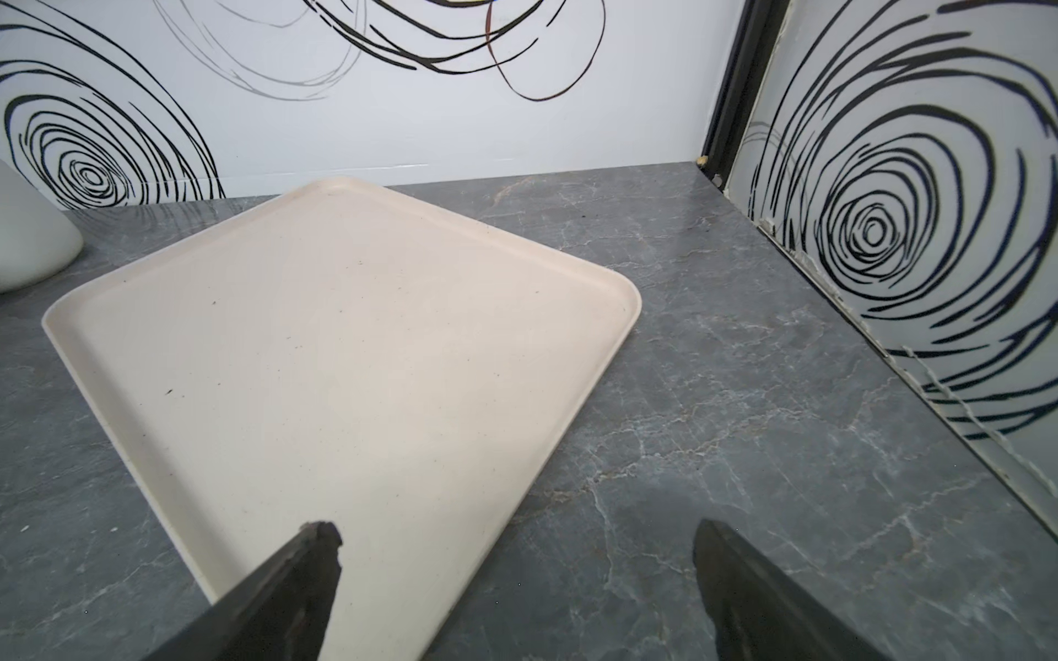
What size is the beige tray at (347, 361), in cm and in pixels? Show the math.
Actual size ≈ 30.5 cm
Edges: (185, 560), (415, 200)
Size in the image = √((415 − 185)² + (560 − 200)²) = 427 px
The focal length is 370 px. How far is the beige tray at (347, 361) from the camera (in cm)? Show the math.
Distance = focal length × actual size / size in the image = 370 × 30.5 / 427 = 26.4 cm
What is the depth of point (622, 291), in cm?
27.0
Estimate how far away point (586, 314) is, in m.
0.262
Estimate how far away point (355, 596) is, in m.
0.154
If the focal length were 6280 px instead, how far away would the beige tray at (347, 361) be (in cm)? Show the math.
Distance = focal length × actual size / size in the image = 6280 × 30.5 / 427 = 448.6 cm
